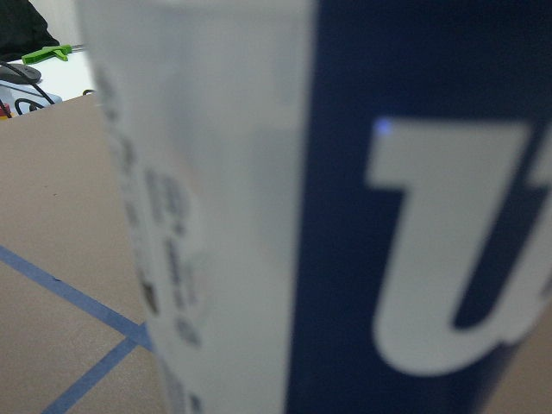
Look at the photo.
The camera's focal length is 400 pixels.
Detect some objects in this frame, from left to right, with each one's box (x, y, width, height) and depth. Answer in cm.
black computer mouse: [0, 64, 41, 21]; 94.2 cm
green clamp: [22, 45, 50, 20]; 117.4 cm
blue and white container: [79, 0, 473, 414]; 10.2 cm

